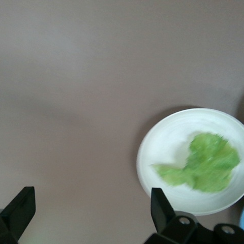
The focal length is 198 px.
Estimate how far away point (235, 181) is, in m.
0.394
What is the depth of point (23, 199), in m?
0.130
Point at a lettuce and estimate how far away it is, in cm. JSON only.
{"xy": [206, 162], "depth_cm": 40.0}
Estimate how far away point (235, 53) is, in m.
0.366
